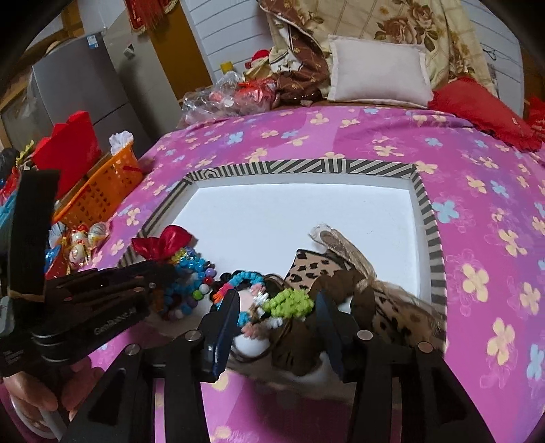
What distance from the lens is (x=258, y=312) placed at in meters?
0.157

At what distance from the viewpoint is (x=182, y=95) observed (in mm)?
1040

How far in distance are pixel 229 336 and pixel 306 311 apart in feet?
0.212

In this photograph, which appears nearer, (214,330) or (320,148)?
(214,330)

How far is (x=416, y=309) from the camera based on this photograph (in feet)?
0.348

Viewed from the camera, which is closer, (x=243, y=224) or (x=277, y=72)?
(x=243, y=224)

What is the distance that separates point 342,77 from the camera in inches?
22.93

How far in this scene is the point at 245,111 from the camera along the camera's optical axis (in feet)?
2.281

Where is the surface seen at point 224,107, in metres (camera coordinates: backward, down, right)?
(-0.741, -0.568, -0.211)

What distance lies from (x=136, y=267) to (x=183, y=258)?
0.055m

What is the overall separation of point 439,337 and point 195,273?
0.215 meters

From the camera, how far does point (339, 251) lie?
0.157 metres

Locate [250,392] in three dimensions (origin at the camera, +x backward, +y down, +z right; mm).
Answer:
(-128, 113, -18)

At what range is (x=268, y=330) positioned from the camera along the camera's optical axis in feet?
0.470

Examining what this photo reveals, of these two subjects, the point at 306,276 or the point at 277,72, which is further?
the point at 277,72

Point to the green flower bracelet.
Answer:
(290, 301)

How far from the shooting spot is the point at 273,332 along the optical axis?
14.1 centimetres

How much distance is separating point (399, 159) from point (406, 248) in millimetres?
172
